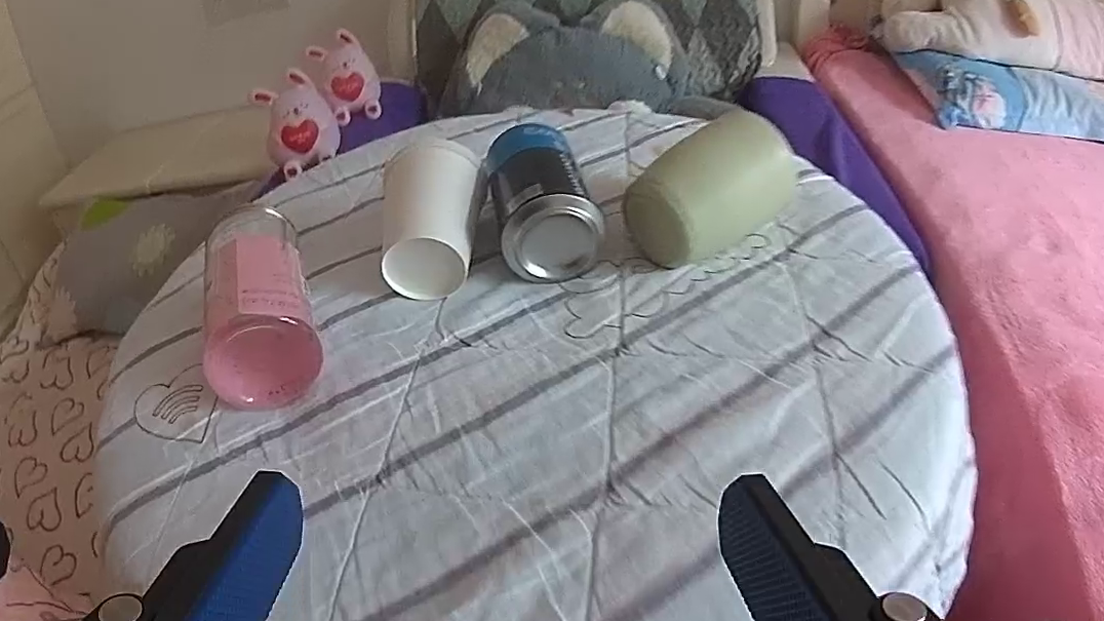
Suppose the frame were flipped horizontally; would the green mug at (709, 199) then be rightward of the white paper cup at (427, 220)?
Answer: No
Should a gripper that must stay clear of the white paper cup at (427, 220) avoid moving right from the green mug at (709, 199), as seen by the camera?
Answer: No
